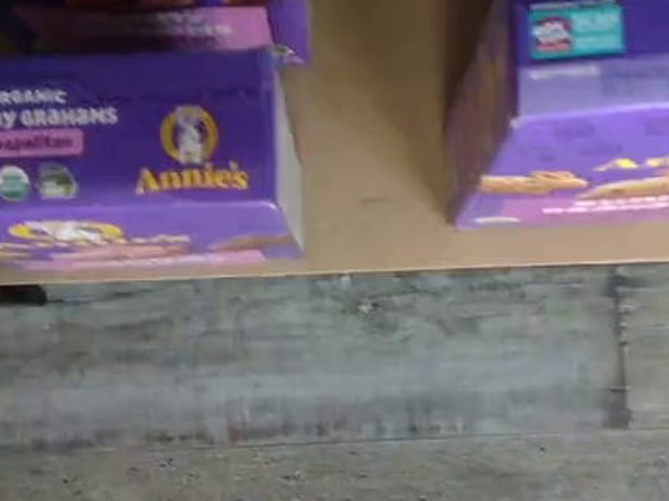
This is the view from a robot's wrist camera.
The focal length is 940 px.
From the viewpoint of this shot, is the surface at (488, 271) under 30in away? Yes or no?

yes

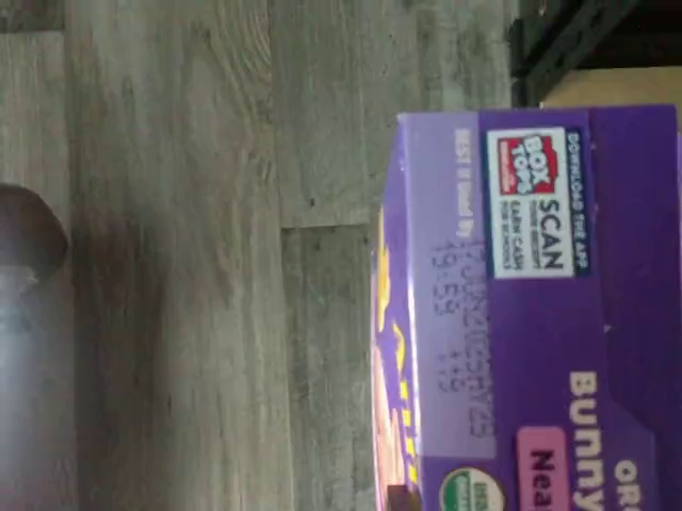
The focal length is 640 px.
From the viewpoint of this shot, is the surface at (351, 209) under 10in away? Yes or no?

no

